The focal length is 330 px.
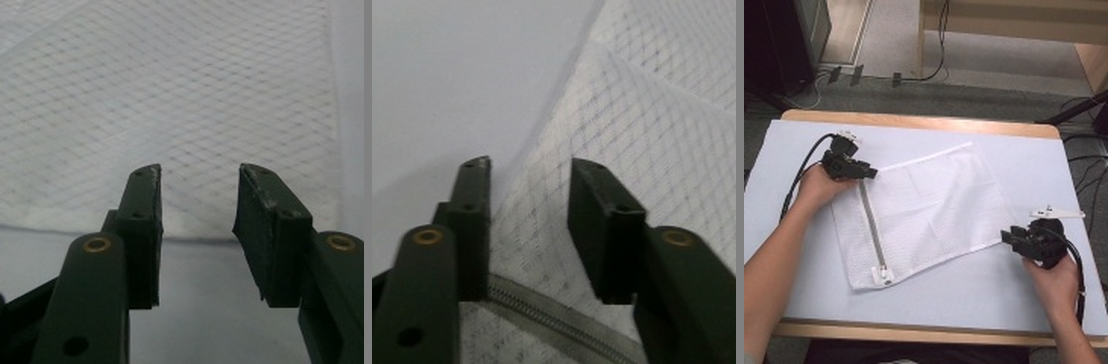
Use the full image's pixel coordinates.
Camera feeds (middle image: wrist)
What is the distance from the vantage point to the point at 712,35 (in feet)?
0.596

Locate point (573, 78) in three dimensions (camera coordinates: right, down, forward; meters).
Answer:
(0.007, -0.044, 0.144)

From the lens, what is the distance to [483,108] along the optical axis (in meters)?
0.125

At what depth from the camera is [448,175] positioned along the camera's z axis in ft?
0.368

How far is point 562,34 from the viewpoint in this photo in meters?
0.151

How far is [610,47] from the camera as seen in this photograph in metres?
0.159

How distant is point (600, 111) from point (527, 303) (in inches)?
3.08

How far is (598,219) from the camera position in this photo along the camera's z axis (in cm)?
8.0

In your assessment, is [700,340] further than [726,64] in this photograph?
No

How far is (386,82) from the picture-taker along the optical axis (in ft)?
0.382

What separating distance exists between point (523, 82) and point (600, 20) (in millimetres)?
57

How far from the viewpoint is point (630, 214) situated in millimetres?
76

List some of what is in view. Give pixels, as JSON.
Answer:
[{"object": "mesh", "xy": [708, 114]}]

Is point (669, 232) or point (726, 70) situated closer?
point (669, 232)

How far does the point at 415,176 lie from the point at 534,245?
48 millimetres

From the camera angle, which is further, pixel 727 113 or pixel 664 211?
pixel 727 113

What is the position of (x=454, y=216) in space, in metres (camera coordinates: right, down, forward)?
(-0.022, 0.008, 0.072)

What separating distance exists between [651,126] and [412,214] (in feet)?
0.321
